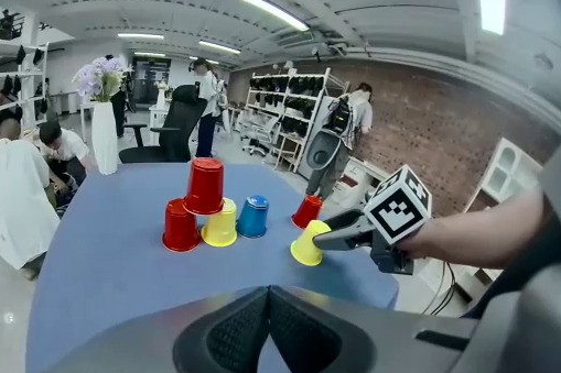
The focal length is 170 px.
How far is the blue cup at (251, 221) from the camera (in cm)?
36.8
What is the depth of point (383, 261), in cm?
23.4
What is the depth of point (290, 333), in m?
0.082
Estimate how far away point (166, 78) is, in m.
4.566
